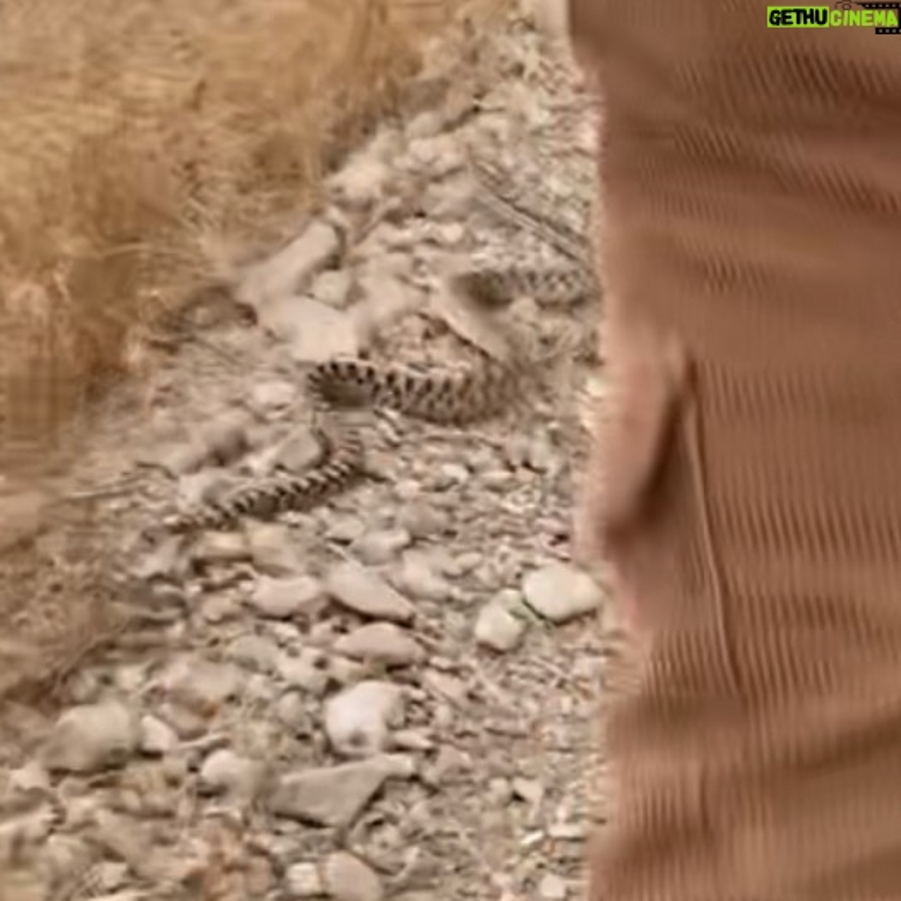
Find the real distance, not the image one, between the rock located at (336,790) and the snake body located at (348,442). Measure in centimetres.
Looks like 40.9 cm.

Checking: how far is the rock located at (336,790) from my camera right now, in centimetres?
Maybe 291.7 cm.

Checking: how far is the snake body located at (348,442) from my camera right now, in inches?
I'd say 125.9 in.

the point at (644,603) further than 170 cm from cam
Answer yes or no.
Yes.

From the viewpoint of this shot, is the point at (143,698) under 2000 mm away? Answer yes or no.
No.

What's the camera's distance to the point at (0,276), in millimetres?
Depth: 3215 mm.

